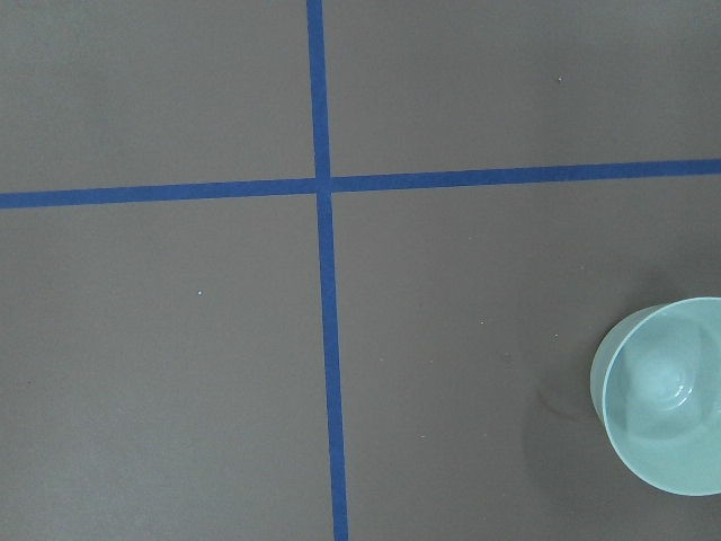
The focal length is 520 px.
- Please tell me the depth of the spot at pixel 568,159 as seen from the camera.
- around 0.346 m
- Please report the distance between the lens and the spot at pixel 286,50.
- around 0.341 m
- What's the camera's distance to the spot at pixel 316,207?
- around 0.349 m
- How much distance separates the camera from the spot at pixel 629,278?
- around 0.352 m
